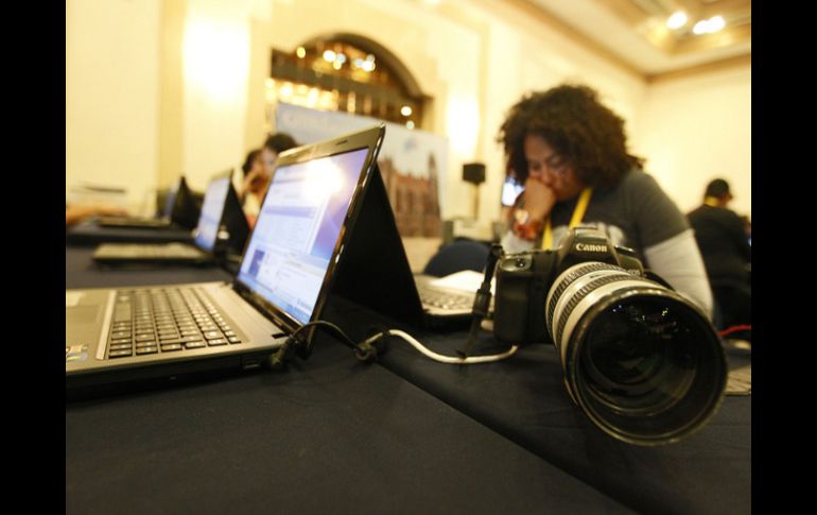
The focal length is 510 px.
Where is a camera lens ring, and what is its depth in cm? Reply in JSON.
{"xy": [683, 402], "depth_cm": 31.8}
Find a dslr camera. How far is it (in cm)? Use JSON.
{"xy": [614, 337], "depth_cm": 36.0}
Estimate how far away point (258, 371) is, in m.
0.437
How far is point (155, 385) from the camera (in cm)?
39.3
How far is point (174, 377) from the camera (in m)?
0.396
